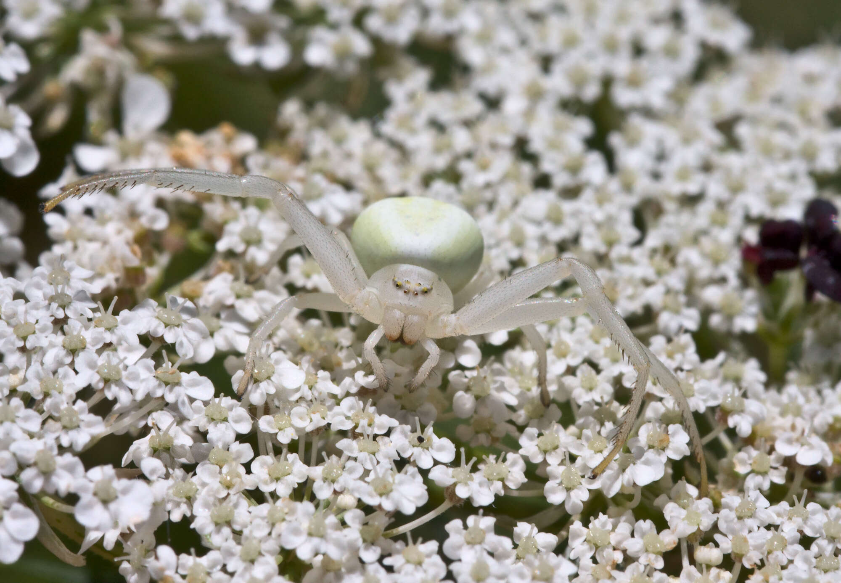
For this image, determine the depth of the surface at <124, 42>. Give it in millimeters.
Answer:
roughly 65 mm
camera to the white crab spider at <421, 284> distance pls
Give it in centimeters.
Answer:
roughly 5.2 cm
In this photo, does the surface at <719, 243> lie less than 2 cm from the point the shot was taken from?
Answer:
no
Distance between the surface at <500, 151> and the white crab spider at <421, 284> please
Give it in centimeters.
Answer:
roughly 1.5 cm
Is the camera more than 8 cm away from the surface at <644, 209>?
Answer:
no
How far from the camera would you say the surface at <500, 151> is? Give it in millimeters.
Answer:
roughly 65 mm
